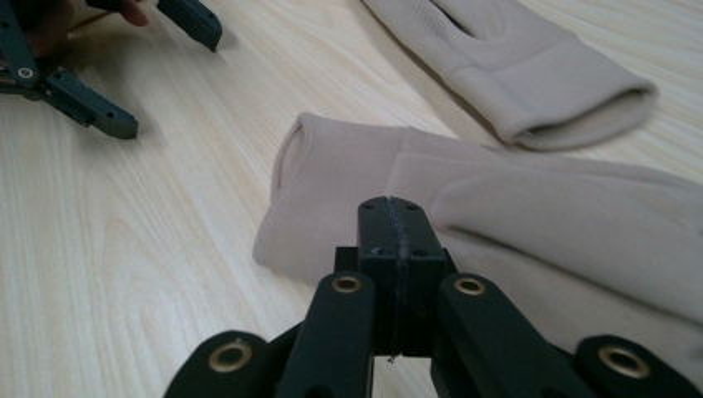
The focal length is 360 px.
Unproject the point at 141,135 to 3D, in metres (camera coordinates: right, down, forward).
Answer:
(-0.120, -0.037, 0.207)

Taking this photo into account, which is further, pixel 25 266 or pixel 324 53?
pixel 324 53

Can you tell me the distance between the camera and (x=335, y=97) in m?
0.204

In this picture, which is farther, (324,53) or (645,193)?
(324,53)

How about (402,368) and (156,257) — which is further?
(156,257)

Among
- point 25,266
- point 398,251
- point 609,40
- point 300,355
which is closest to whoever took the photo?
point 300,355

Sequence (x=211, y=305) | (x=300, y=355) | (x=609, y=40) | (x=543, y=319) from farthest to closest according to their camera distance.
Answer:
(x=609, y=40), (x=211, y=305), (x=543, y=319), (x=300, y=355)

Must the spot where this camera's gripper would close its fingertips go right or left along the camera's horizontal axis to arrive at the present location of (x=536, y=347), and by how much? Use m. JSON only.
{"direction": "right", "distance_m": 0.019}

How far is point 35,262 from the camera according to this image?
0.169 meters

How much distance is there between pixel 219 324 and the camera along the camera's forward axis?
14.3 centimetres

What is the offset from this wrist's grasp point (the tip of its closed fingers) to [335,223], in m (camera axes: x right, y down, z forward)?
(-0.015, 0.004, 0.047)

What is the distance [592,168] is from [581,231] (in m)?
0.048

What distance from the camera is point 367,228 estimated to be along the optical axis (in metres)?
0.085

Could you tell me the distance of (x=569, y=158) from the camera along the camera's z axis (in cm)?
16.7

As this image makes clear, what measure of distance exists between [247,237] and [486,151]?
0.120 m

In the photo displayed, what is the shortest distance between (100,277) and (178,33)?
18.3cm

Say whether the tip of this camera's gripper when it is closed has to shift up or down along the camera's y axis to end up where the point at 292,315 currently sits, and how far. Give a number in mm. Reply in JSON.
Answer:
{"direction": "down", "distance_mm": 40}

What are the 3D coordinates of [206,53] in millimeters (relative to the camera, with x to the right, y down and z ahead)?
(-97, -97, 241)

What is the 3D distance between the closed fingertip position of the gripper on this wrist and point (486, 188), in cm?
6.2

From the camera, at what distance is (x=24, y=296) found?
0.526 ft

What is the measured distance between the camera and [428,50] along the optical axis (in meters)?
0.204

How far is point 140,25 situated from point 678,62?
325 mm

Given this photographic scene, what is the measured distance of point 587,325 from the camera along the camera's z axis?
0.104 metres

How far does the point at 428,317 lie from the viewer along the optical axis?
0.075 m

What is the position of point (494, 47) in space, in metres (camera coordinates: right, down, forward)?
(0.085, -0.089, 0.212)

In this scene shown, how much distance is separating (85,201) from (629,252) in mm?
243

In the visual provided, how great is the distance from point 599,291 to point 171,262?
166 mm
